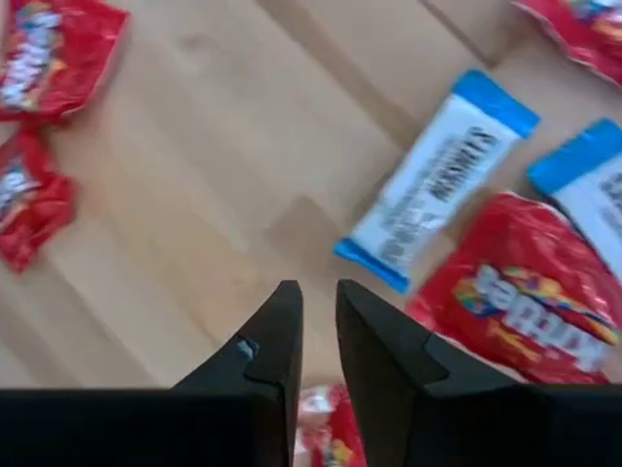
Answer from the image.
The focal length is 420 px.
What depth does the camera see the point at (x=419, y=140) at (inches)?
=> about 6.6 inches
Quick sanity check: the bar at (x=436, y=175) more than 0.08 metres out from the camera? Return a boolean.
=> true
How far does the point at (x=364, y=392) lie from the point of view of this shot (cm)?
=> about 8.3 centimetres
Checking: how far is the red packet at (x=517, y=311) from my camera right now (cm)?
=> about 16.1 centimetres
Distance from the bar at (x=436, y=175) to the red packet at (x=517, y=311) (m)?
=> about 0.059 metres
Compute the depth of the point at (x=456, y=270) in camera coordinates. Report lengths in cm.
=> about 17.8 centimetres
